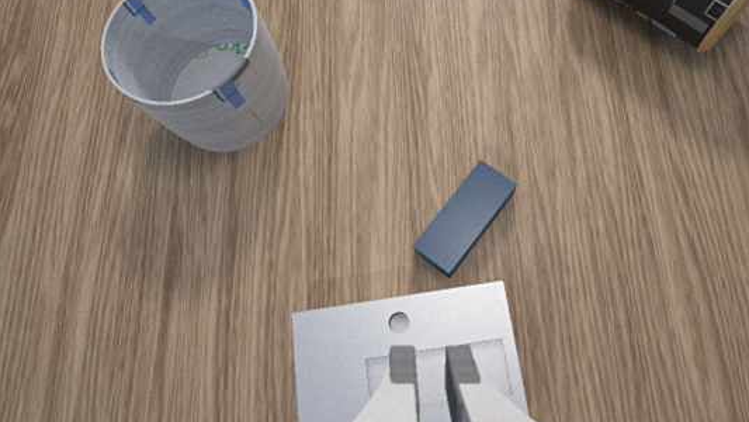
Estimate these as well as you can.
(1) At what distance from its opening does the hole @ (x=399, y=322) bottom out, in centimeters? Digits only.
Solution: 1
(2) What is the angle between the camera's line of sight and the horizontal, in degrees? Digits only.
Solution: 71
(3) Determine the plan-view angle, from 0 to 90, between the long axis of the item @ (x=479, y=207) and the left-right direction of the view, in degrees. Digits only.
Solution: 51
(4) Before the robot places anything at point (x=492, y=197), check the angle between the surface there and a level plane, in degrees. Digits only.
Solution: 1
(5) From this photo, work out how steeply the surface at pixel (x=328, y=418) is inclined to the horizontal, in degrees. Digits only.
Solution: 0
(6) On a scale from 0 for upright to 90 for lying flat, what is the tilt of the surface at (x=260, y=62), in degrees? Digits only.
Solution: 1
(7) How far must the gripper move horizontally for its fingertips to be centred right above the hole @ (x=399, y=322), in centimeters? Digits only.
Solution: 4
